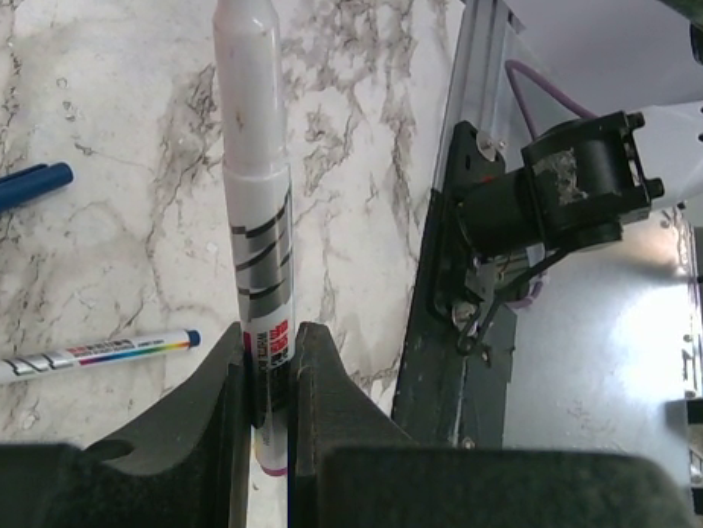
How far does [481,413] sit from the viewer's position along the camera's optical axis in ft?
1.535

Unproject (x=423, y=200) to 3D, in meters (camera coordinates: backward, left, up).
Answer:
(-0.487, -0.057, 0.052)

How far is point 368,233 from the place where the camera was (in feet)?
1.406

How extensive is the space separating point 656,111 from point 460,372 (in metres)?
0.223

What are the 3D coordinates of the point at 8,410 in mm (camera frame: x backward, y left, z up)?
(-237, 143, -61)

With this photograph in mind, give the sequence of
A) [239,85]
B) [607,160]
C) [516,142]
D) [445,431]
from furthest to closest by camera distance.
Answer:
[516,142] > [445,431] > [607,160] > [239,85]

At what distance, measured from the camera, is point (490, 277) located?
511 mm

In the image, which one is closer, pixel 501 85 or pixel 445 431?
pixel 445 431

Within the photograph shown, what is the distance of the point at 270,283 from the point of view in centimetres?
10.0

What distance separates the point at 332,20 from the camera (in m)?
0.460

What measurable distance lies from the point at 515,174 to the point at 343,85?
0.148 meters

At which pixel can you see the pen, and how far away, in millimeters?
(250, 195), 89 millimeters

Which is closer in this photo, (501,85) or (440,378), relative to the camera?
(440,378)

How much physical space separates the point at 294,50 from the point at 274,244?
0.356 metres

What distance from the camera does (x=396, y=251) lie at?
44.5 centimetres

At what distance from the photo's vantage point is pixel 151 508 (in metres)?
0.047

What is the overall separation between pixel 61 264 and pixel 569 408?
0.472 m

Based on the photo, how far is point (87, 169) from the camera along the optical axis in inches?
11.33
